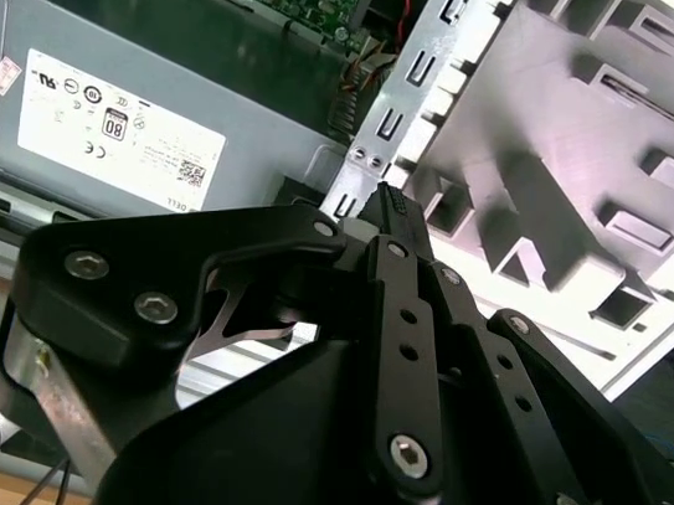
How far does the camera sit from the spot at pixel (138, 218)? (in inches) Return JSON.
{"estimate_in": 3.6}
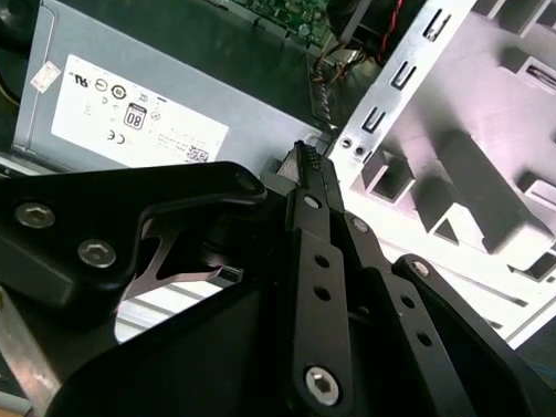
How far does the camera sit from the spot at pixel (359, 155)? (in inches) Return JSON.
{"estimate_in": 7.7}
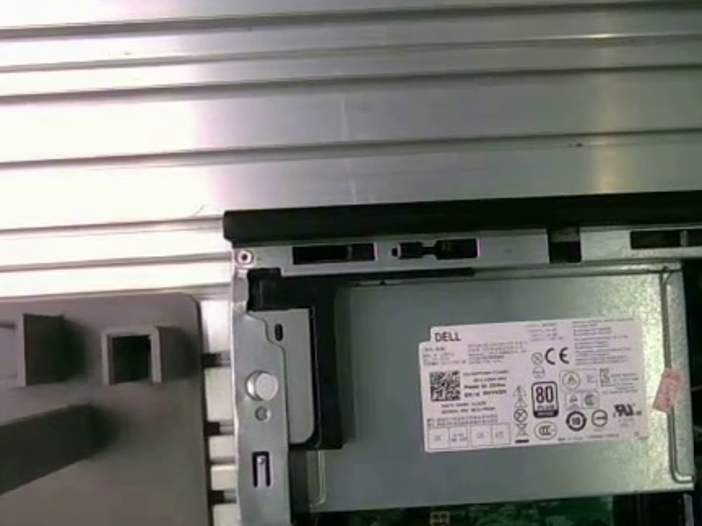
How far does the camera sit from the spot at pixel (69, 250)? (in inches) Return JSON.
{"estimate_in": 15.1}
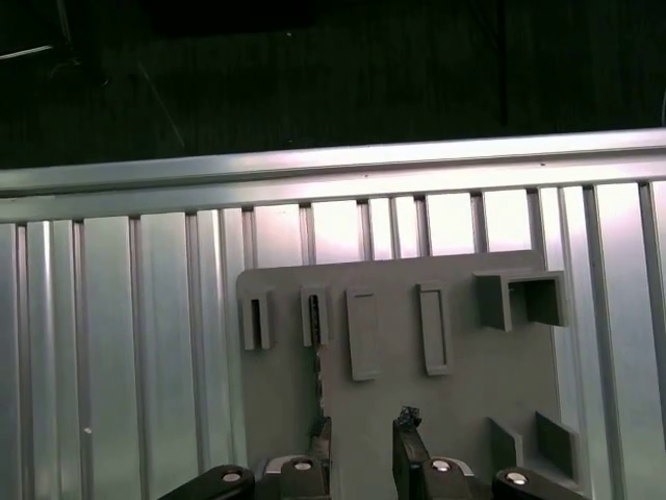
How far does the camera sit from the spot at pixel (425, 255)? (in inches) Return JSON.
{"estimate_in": 11.1}
